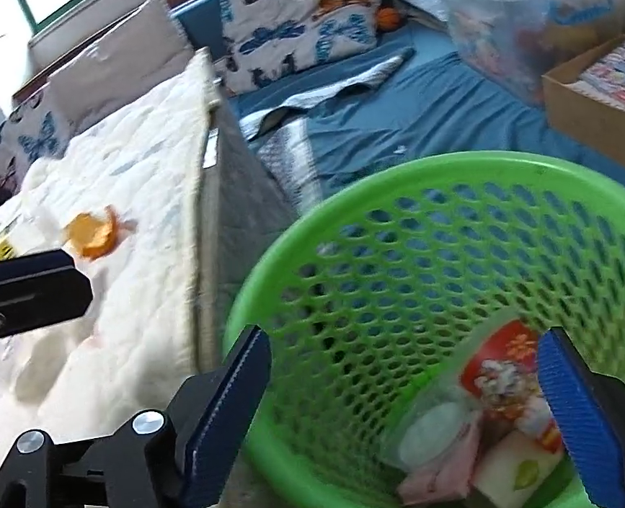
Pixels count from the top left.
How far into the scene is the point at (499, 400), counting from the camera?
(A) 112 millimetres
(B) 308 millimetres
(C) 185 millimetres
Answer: B
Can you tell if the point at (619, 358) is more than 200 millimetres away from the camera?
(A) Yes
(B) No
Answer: A
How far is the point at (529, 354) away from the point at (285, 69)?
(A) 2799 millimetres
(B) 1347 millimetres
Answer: B
